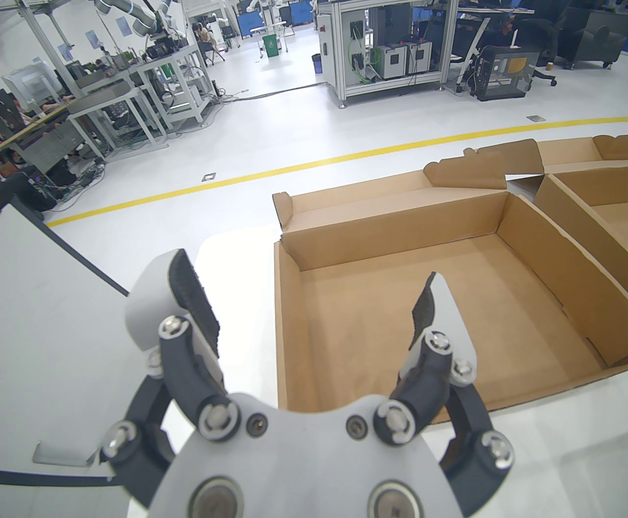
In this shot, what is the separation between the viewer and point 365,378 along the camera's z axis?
0.792 feet

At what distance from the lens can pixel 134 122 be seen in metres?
3.233

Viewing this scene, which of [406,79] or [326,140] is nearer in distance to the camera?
[326,140]

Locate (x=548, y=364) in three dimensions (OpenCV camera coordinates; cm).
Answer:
(24.3, 10.2, 21.5)

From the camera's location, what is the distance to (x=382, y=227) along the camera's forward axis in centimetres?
32.1

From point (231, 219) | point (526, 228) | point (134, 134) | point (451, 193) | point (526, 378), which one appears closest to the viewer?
point (526, 378)

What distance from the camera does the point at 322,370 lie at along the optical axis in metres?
0.255

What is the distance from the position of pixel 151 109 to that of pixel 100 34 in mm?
2869

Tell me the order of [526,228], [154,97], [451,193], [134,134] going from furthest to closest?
[134,134] → [154,97] → [451,193] → [526,228]

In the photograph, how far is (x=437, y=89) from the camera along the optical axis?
2590 millimetres

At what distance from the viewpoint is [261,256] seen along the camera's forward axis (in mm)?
399

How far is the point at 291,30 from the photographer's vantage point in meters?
5.358

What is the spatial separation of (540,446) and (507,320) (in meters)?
0.122

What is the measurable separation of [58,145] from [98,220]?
1.718 m

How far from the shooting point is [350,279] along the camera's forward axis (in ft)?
1.076

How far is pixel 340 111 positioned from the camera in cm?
258.8

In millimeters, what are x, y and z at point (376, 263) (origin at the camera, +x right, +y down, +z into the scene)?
(103, 2, 339)

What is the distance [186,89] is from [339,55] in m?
1.889

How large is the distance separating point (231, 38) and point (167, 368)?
825.6 centimetres

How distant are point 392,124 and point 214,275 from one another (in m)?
2.440

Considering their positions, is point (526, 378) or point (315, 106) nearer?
point (526, 378)

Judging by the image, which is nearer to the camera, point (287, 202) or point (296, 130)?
point (287, 202)

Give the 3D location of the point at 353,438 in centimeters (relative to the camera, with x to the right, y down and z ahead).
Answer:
(1.2, 4.2, 5.5)
